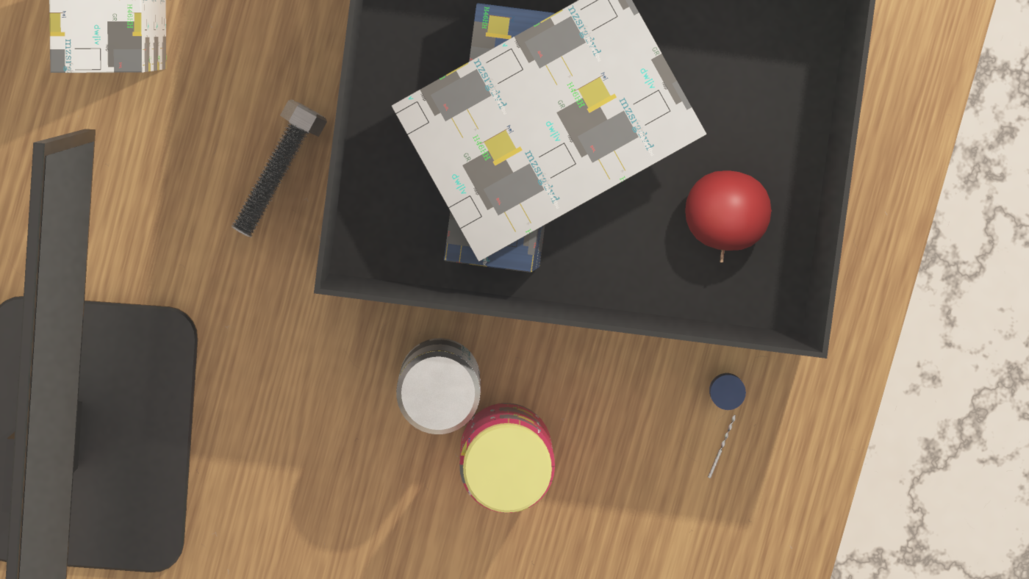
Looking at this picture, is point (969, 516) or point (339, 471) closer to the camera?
point (339, 471)

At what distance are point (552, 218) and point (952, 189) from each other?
3.268ft

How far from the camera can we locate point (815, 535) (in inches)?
112.10

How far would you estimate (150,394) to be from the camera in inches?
111.15

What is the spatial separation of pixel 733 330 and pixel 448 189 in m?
0.258

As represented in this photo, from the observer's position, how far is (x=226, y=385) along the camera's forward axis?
283.3 centimetres

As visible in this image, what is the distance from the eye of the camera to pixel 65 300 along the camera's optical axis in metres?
2.560

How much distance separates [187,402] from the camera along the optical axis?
2824 millimetres

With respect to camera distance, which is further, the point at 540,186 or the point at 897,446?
the point at 897,446

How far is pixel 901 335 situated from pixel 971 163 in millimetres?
195

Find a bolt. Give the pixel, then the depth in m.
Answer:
[278, 163], 2.798 m

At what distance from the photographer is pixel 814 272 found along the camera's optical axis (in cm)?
279.5

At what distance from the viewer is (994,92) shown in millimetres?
3614

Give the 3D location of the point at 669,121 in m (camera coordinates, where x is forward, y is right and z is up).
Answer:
(2.716, 0.122, 0.132)

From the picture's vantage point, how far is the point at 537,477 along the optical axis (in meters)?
2.702

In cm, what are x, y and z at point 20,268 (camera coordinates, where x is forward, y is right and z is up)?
(282.4, -40.5, 1.7)

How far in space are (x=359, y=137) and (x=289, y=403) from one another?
22.6cm
